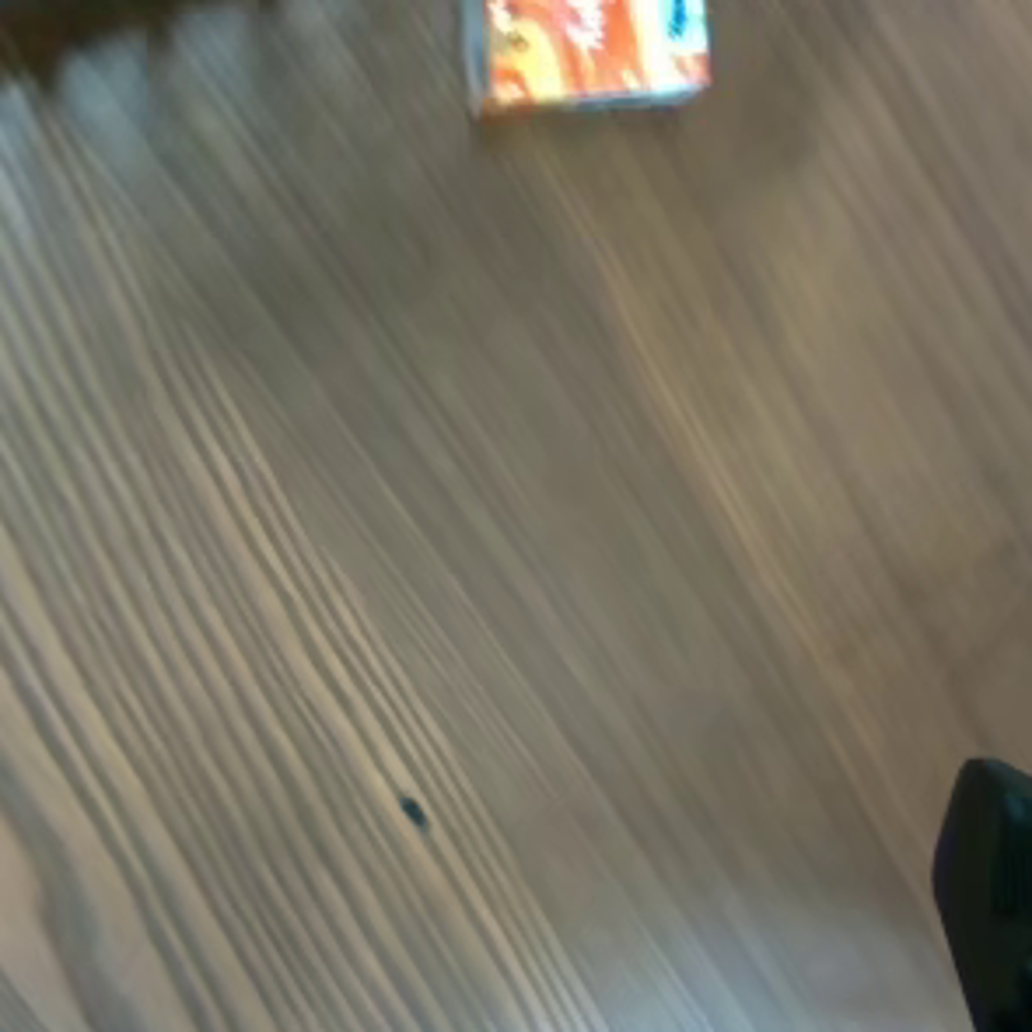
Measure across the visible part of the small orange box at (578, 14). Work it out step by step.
True span ≈ 7.6 cm
Opposite edges: (465, 20), (703, 9)
Apparent span = √((703 - 465)² + (20 - 9)²) = 238 px
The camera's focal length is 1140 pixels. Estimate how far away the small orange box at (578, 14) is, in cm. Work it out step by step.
Depth = focal length · true span / apparent span = 1140 · 7.6 / 238 = 36.4 cm
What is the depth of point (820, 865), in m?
0.402
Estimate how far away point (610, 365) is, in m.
0.380
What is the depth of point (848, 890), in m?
0.404
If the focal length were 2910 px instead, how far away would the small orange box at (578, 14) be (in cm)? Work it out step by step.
Depth = focal length · true span / apparent span = 2910 · 7.6 / 238 = 92.9 cm
